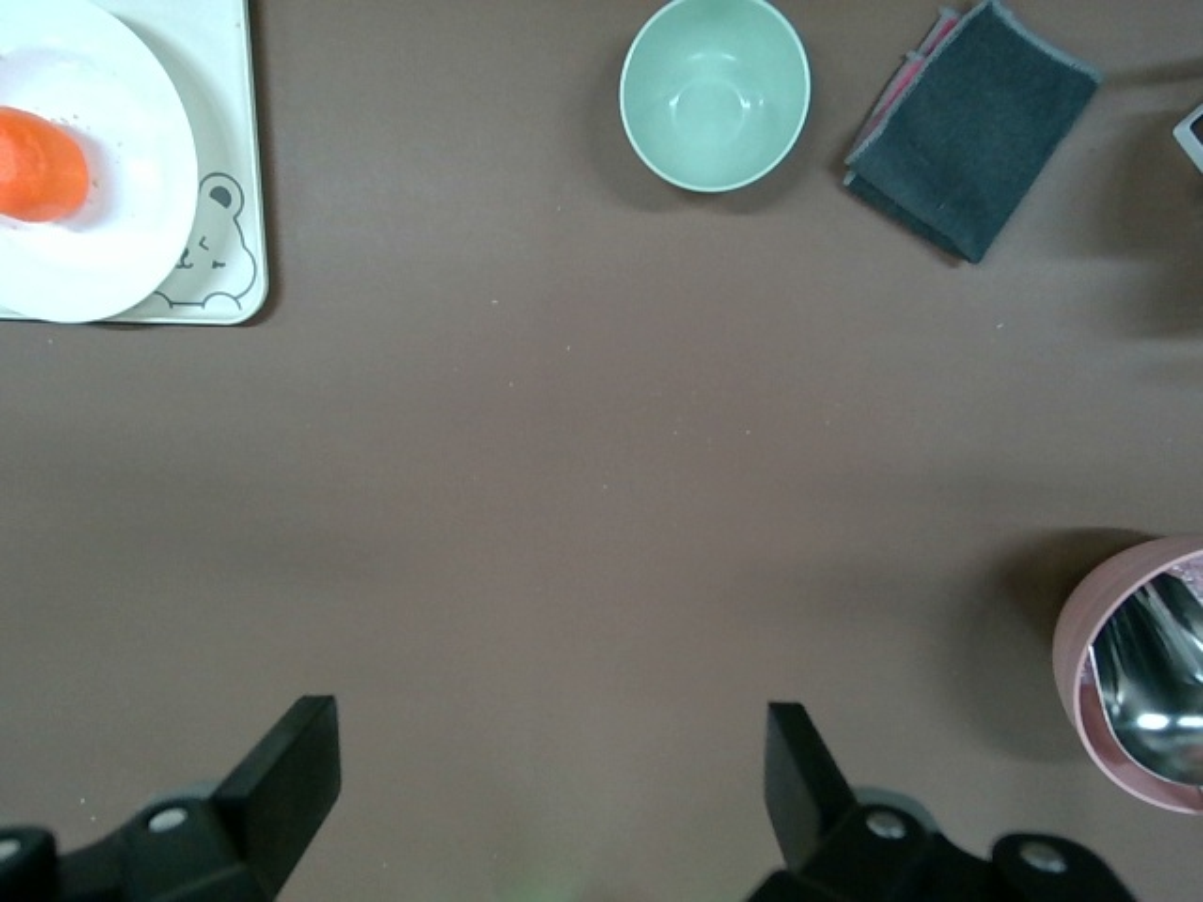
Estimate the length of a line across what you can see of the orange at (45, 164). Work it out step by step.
Actual span ≈ 6.8 cm
Endpoints: (45, 121), (45, 220)
Span in the image = 220 − 121 = 99 px
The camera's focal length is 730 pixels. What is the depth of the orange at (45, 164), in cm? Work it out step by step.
Distance = focal length × actual span / span in the image = 730 × 6.8 / 99 = 50.1 cm
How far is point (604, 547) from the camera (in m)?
0.584
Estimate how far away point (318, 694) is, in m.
0.629
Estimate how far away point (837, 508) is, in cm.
56.3
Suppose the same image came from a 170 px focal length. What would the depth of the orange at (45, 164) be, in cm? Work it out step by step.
Distance = focal length × actual span / span in the image = 170 × 6.8 / 99 = 11.7 cm
